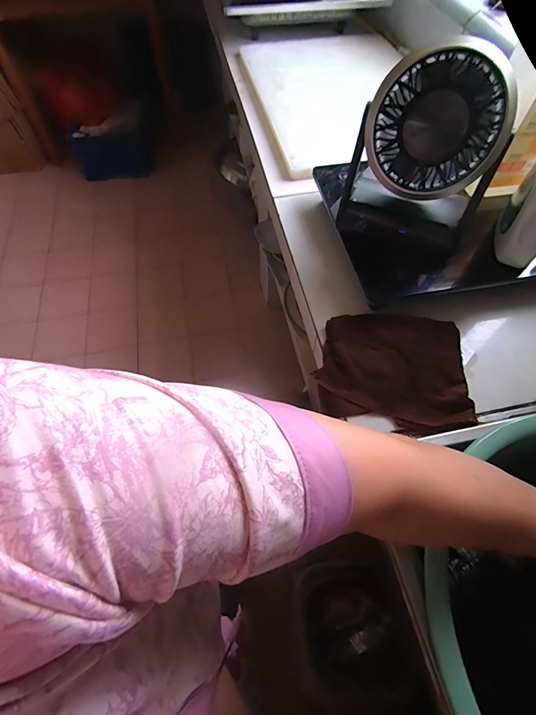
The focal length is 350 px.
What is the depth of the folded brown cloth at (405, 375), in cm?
43.1
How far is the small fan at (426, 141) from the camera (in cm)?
41.3
